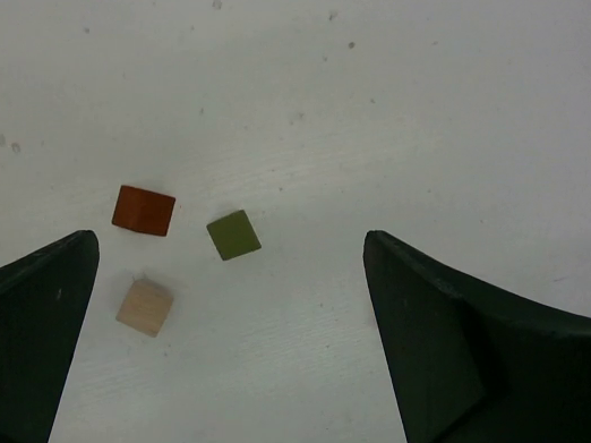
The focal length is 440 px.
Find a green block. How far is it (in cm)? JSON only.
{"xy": [234, 235], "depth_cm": 30.5}
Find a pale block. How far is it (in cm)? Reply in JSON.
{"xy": [144, 306], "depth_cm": 28.5}
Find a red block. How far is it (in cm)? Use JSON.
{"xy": [144, 209], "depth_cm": 29.8}
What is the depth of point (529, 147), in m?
0.355
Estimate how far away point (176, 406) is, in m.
0.310
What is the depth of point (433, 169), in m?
0.344
